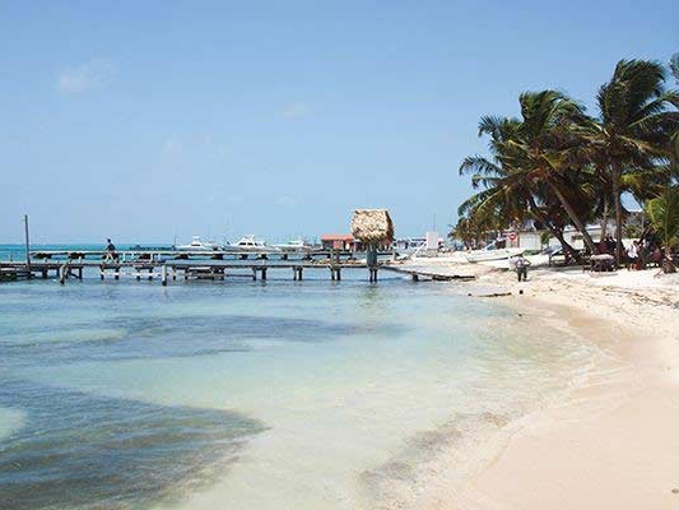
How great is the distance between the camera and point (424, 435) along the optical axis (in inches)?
243

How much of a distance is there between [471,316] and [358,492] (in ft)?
40.5

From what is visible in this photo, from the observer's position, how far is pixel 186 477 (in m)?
5.21

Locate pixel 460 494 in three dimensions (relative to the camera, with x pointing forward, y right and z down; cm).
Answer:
(453, 85, 168)

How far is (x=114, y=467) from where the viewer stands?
5.49m

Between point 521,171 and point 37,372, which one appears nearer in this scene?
point 37,372

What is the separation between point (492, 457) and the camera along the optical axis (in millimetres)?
5307

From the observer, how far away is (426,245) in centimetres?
6923

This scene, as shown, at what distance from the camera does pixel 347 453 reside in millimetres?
5730

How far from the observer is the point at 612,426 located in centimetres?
598

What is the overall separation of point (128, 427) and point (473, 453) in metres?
3.57

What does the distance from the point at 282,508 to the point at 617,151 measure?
2341 centimetres

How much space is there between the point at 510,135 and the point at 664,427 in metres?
25.6

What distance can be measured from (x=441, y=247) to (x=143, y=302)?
2286 inches

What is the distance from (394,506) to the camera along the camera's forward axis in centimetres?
442

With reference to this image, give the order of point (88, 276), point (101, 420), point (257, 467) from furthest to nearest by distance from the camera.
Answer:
1. point (88, 276)
2. point (101, 420)
3. point (257, 467)

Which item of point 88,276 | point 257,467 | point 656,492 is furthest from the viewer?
point 88,276

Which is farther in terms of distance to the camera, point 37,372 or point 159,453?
point 37,372

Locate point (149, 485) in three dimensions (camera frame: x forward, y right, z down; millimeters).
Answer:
(5053, -1477, 1791)

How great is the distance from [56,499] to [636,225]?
44.1 metres

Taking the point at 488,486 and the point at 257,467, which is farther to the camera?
the point at 257,467

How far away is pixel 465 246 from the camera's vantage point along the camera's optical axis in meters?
76.1

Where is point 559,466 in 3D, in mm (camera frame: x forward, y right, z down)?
(4956, 1702, 1628)
